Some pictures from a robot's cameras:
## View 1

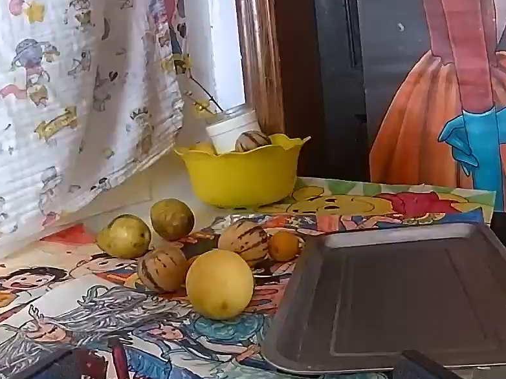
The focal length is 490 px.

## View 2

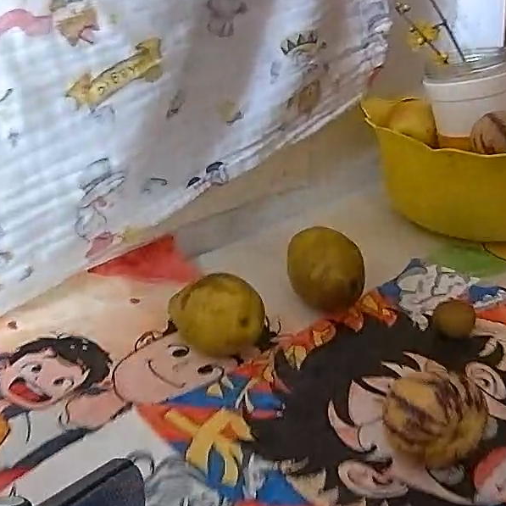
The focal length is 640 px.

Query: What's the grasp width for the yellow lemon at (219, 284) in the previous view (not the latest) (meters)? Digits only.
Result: 0.054
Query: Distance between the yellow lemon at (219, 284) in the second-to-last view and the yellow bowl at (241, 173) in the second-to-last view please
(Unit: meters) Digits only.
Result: 0.363
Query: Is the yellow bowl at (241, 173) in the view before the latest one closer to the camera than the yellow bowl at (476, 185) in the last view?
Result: nope
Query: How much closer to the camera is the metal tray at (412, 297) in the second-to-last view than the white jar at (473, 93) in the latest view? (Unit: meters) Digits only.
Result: 0.094
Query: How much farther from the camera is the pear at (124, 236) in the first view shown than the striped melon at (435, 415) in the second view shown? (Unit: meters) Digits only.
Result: 0.247
